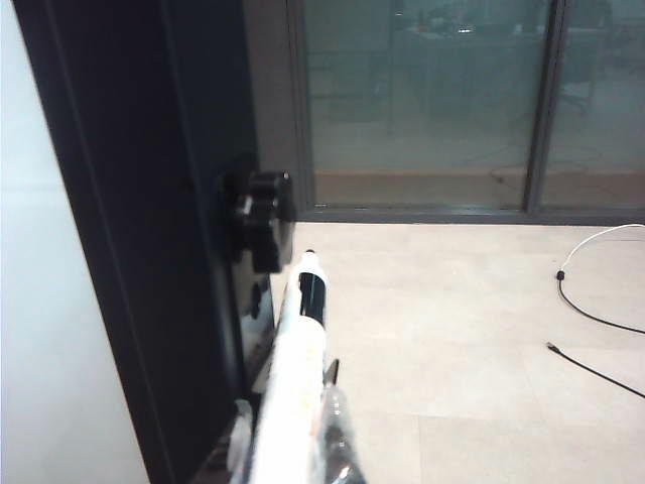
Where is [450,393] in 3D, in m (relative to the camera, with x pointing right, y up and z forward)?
(0.337, -0.420, 1.261)

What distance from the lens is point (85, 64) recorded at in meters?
0.07

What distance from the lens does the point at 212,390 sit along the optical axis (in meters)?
0.10

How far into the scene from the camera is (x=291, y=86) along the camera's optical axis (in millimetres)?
2110

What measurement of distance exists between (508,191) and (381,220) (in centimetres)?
62.0

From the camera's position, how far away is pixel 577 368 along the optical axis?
1.33 metres

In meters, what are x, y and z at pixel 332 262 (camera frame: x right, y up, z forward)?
(0.016, -0.095, 1.963)

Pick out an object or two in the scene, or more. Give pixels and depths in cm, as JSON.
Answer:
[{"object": "slim white pen", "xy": [292, 394], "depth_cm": 11.0}]

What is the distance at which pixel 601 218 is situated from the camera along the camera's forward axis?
7.162ft

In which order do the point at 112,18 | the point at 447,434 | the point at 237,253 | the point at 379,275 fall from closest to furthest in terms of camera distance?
the point at 112,18
the point at 237,253
the point at 447,434
the point at 379,275

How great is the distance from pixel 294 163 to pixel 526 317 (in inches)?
50.26

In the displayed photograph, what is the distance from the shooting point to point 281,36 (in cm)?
201.1

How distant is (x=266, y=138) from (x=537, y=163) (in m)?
1.28

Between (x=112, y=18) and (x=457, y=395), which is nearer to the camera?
(x=112, y=18)

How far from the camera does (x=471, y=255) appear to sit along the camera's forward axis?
1.99 m

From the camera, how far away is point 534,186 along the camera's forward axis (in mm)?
2155

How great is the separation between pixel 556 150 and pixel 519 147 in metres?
0.16

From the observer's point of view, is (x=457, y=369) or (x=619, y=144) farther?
(x=619, y=144)
